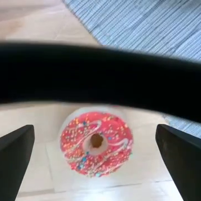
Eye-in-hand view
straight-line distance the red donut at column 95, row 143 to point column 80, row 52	2.5 inches
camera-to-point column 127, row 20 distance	4.6 inches
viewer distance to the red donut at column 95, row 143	4.9 inches
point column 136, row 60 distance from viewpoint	4.9 inches
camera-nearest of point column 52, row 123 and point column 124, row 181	point column 52, row 123
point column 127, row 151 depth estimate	4.8 inches
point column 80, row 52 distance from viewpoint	4.7 inches
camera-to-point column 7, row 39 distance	4.4 inches
